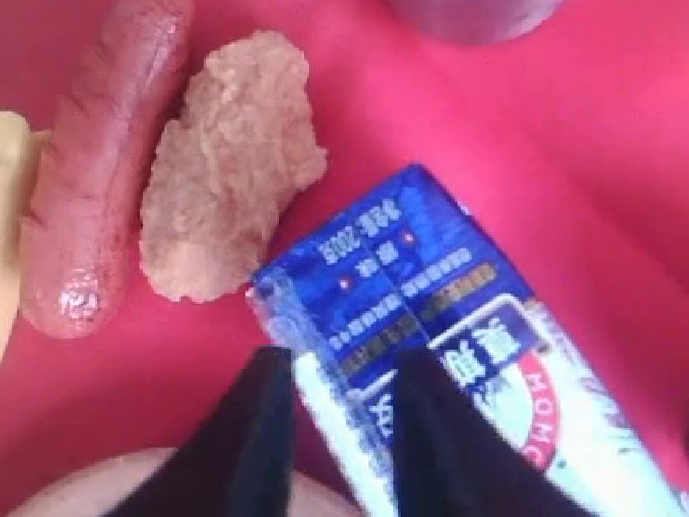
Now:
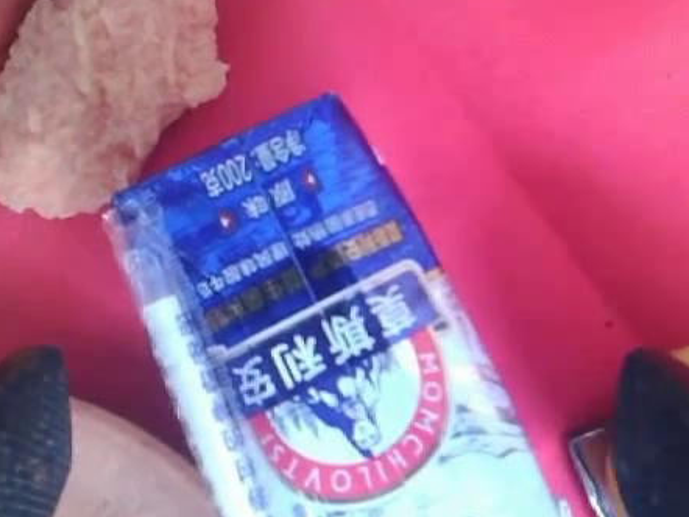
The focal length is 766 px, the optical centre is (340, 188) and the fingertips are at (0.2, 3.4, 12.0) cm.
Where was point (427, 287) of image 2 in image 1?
[525, 315]
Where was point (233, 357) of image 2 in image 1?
[367, 397]
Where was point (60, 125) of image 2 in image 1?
[199, 223]
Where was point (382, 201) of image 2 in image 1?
[474, 247]
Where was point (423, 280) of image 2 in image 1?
[520, 310]
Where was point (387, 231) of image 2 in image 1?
[482, 272]
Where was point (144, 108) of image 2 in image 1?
[263, 198]
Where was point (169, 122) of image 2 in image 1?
[285, 206]
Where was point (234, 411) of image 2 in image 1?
[376, 443]
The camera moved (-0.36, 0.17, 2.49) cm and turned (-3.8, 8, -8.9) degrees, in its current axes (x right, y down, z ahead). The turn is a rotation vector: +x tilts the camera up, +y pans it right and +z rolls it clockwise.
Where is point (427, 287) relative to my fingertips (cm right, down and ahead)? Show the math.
Same point in image 1: (525, 315)
Lens distortion: small
Corrected for the turn = (525, 315) rotated by (3.8, -8, 8.9) degrees = (397, 279)
Parallax in x = 397 - 427 = -30 px
Pixels from centre = 397 - 340 = 57 px
Depth = (focal length * move right - pixels from centre * move ahead) / parallax = (766 * (-0.36) - 57 * 2.49) / (-30) = (-275.76 - 141.93) / (-30) = -417.69 / (-30) = 13.9 cm
Right of the camera = (x - centre x) * depth / focal length = (427 - 340) * 13.9 / 766 = 1.6 cm
Down from the camera = (y - centre y) * depth / focal length = (287 - 188) * 13.9 / 766 = 1.8 cm
From the fingertips = (right, down, depth) - fingertips = (1.6, 1.8, 13.9) - (0.2, 3.4, 12.0) = (1.4, -1.6, 1.9) cm
Would the fingertips close on that exact spot? no
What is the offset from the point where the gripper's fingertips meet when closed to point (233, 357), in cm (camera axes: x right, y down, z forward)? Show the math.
Same point in image 1: (367, 397)
Lens distortion: small
Corrected for the turn = (367, 397) rotated by (3.8, -8, 8.9) degrees = (232, 338)
Parallax in y = 338 - 357 = -19 px
Pixels from centre = 338 - 188 = 150 px
Depth = (focal length * move down - pixels from centre * move ahead) / parallax = (766 * 0.17 - 150 * 2.49) / (-19) = (130.22 - 373.5) / (-19) = -243.28 / (-19) = 12.8 cm
Right of the camera = (x - centre x) * depth / focal length = (233 - 340) * 12.8 / 766 = -1.8 cm
Down from the camera = (y - centre y) * depth / focal length = (357 - 188) * 12.8 / 766 = 2.8 cm
From the fingertips = (right, down, depth) - fingertips = (-1.8, 2.8, 12.8) - (0.2, 3.4, 12.0) = (-2.0, -0.6, 0.8) cm
Would the fingertips close on that exact spot? maybe
